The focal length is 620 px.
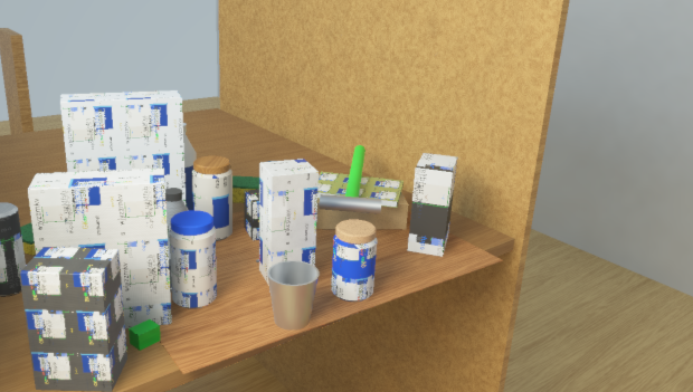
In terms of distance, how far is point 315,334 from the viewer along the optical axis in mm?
1877

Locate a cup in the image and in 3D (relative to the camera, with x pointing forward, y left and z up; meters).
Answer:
[292,297], at (0.852, 0.074, -0.139)

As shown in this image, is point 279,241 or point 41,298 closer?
point 41,298

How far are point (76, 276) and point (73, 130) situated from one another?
0.378 m

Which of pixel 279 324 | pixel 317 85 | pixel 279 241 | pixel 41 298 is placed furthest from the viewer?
pixel 317 85

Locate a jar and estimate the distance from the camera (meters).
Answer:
(214, 192), 1.085 meters

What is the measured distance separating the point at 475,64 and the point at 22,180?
100.6 cm

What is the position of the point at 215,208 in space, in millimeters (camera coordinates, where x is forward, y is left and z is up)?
(1096, 233, -22)

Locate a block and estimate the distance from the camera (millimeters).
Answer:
(144, 334), 814 millimeters

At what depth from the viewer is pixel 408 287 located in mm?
1012

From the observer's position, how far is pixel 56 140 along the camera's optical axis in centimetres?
163.6

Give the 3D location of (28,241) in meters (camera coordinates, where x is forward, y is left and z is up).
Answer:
(1.030, 0.534, -0.077)

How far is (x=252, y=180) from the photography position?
132.2cm

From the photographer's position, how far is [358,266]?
93.2 cm

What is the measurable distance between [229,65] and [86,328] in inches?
54.31

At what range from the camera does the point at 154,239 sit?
82.2 centimetres

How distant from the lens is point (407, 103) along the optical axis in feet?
4.549

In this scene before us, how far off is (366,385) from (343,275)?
885mm

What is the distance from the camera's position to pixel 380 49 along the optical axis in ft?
4.652

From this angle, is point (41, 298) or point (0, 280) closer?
point (41, 298)

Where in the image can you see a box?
[287, 212]
